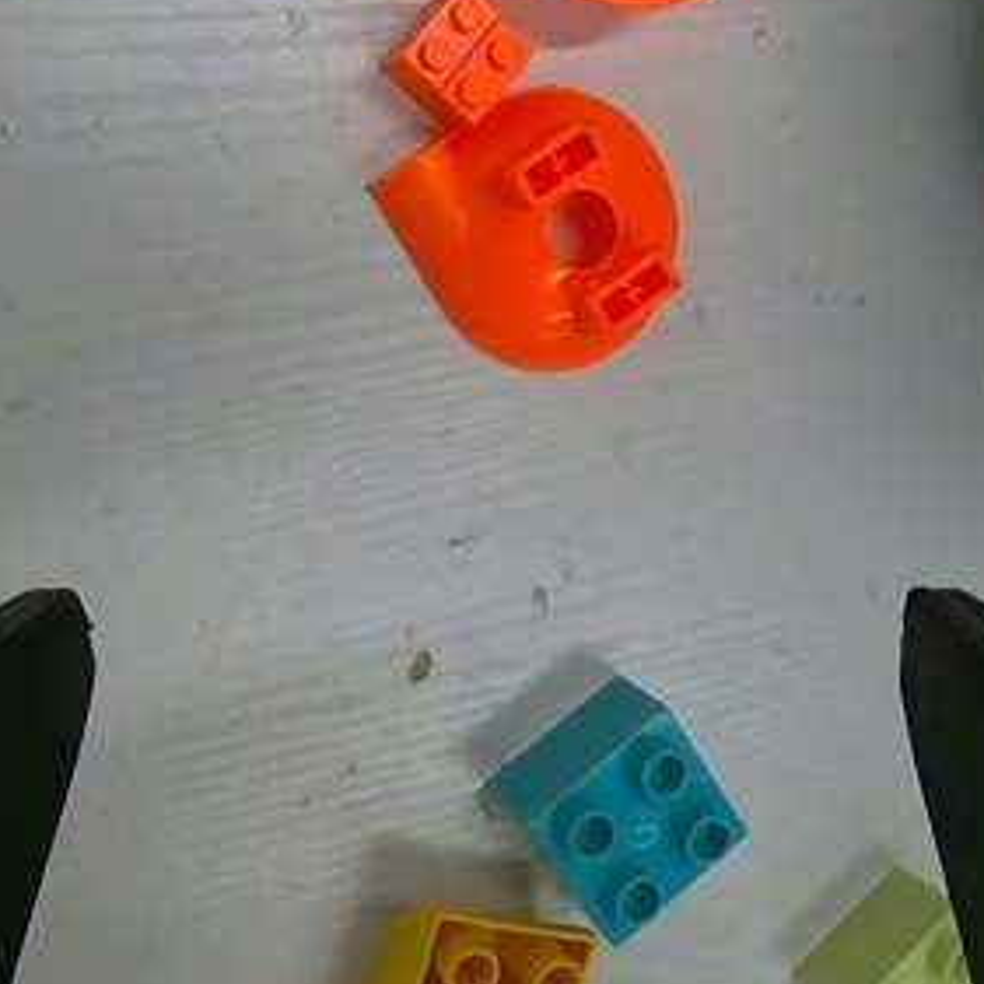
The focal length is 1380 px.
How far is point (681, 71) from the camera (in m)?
0.239
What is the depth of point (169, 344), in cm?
21.3
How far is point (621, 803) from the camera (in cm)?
23.3
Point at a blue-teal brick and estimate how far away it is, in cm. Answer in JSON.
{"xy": [618, 800], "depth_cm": 23.3}
